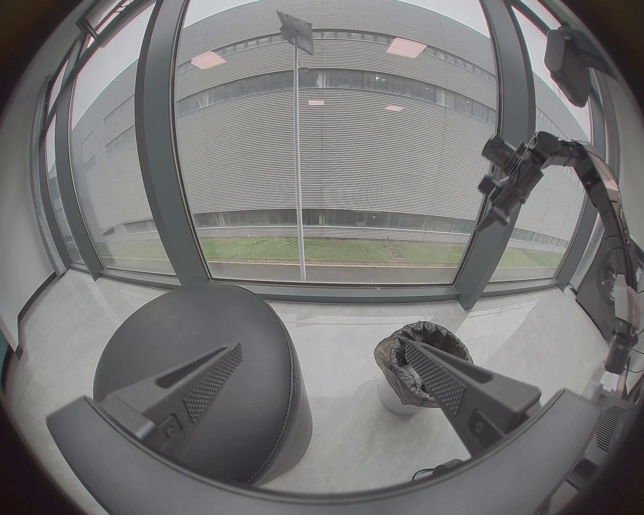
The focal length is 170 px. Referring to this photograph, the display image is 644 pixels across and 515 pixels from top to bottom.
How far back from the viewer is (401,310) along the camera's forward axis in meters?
0.777

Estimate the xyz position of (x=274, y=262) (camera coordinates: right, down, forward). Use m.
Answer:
(-0.232, 0.015, 0.835)

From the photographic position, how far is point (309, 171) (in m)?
0.616

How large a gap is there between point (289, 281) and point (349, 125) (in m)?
0.739

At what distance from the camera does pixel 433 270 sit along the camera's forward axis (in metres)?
0.835

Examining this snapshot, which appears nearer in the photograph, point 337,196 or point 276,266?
point 337,196

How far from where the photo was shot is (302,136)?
1.796ft

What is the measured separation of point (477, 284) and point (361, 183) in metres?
0.732

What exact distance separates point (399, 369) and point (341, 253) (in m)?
0.549

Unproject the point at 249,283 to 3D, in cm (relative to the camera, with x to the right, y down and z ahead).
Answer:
(-38.5, 12.9, 87.5)

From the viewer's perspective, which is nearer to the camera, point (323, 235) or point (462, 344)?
point (462, 344)

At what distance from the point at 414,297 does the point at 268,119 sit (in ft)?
3.285

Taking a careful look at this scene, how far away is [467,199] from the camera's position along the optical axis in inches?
24.94

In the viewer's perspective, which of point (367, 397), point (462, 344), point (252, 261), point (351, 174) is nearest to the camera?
point (462, 344)

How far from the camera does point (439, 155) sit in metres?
0.550

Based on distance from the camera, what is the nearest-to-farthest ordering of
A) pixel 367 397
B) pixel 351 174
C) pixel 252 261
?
pixel 367 397 < pixel 351 174 < pixel 252 261

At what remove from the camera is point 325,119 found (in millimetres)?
514

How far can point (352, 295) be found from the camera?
0.815 metres

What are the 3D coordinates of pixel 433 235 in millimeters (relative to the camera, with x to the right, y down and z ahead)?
(525, -111, 736)

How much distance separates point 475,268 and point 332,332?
0.758m

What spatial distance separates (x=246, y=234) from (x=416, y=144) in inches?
31.76

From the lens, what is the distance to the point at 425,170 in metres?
0.590

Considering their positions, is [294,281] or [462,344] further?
[294,281]
